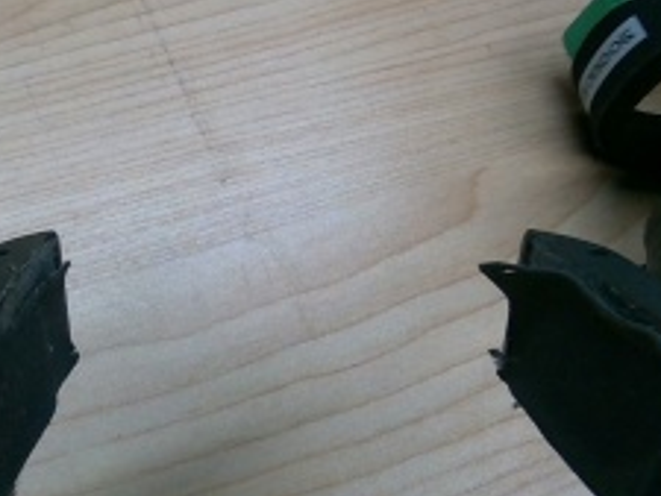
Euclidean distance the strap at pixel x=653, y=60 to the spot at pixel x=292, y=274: 100 mm
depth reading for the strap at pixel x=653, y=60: 166 mm
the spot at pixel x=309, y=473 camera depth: 140 mm
